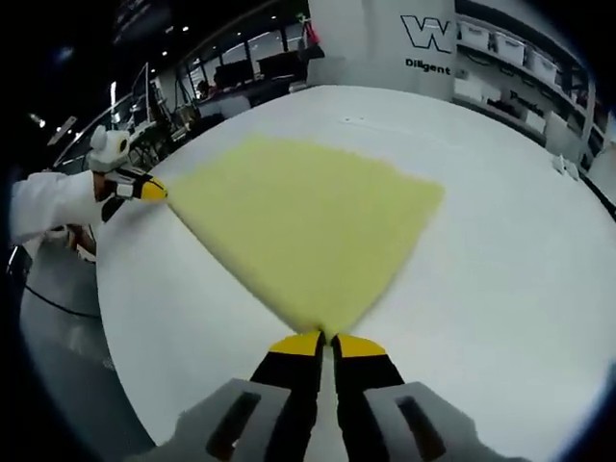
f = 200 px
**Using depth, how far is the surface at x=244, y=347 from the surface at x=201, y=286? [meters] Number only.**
0.075

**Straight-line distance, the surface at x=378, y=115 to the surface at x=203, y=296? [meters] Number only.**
0.496

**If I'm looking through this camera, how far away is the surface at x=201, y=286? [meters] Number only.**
0.163

